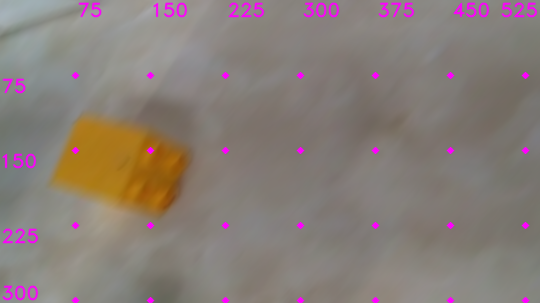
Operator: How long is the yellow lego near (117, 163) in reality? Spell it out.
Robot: two inches
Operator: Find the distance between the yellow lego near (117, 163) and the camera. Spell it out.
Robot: eight inches
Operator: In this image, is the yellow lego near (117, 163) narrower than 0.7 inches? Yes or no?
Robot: no
